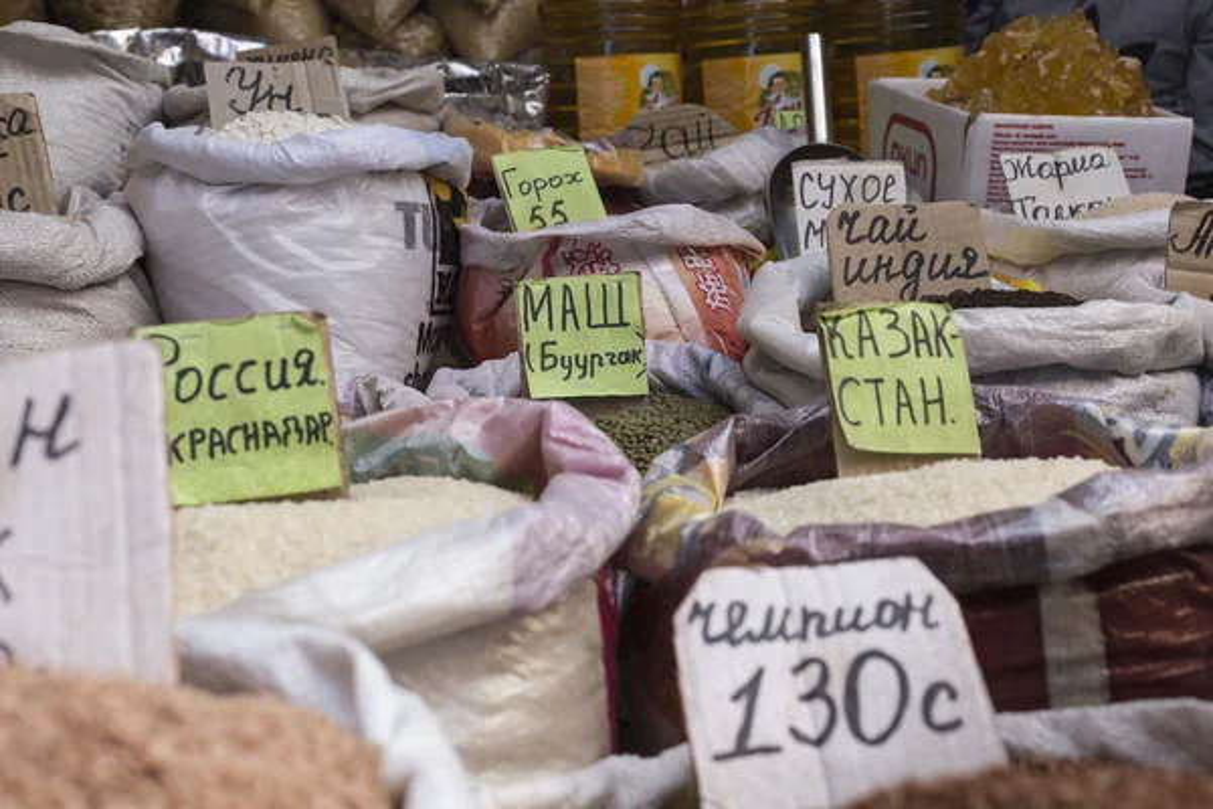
Query: Depth comparison between the cardboard box and the pile of white rice near <918, 494>: which is farther?
Result: Between the cardboard box and the pile of white rice near <918, 494>, the object deeper in the scene is the cardboard box.
Query: i need the depth for the handwritten price tag near <249, 409>
Result: The z-distance from the camera to the handwritten price tag near <249, 409> is 1.66 m.
Query: the camera and the point at <1173, 638> more than 0.97 m apart? (Y/N)
Result: Y
